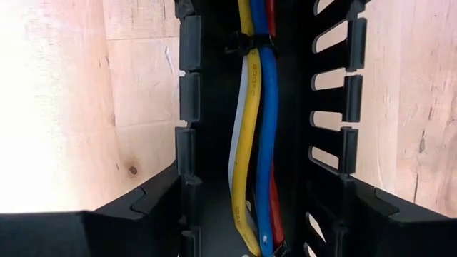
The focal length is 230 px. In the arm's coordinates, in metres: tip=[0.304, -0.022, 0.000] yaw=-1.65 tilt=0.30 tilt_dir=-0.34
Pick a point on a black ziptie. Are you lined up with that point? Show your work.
Black ziptie: at (250, 46)
Where the gripper would land: (251, 171)
Gap right in the picture ≈ -0.004 m
Gap up in the picture ≈ 0.052 m
Picture right, in the arm's axes = (cos(yaw), sin(yaw)) = (cos(-1.65), sin(-1.65)) = (-0.079, -0.997)
Picture up, in the arm's axes = (-sin(yaw), cos(yaw)) = (0.997, -0.079)
Move = gap right × picture right + gap up × picture up = -0.004 × (-0.079, -0.997) + 0.052 × (0.997, -0.079) = (0.052, 0.000) m
New position = tip + move = (0.304, -0.022) + (0.052, 0.000) = (0.356, -0.022) m
Distance to move = √(0.052² + 0.000²) = 0.052 m
Lined up (within 0.02 m)? 0.052 ≥ 0.02, so no
